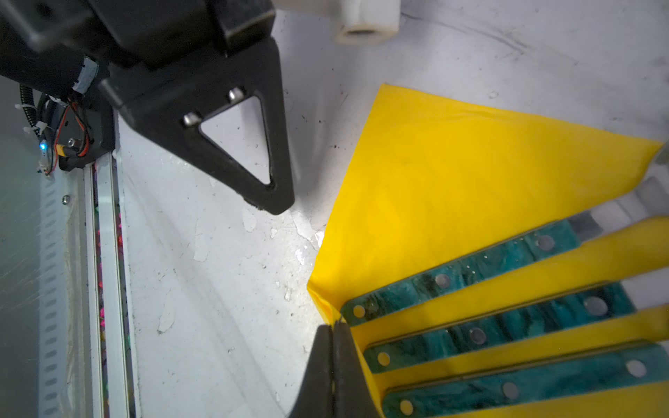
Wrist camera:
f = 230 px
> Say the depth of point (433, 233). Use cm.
12.7 cm from the camera.
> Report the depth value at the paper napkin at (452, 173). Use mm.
That's 129 mm.
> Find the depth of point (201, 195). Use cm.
18.8 cm.
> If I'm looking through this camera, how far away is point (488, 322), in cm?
The camera is 11.2 cm from point (488, 322).
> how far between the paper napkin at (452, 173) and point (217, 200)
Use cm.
Approximately 16.4 cm.
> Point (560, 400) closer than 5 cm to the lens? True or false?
false
